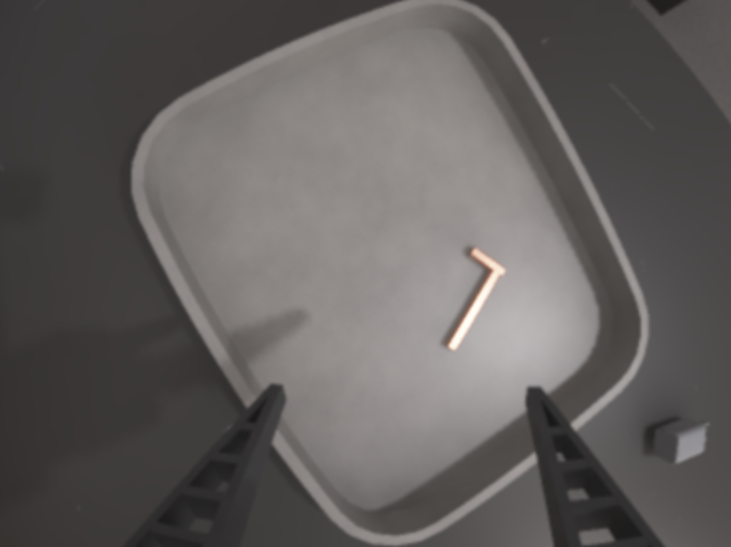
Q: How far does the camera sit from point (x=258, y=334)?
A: around 23.1 cm
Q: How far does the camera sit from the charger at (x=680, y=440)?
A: around 24.6 cm
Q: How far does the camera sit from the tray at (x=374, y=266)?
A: around 24.1 cm
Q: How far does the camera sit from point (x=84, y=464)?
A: around 21.6 cm
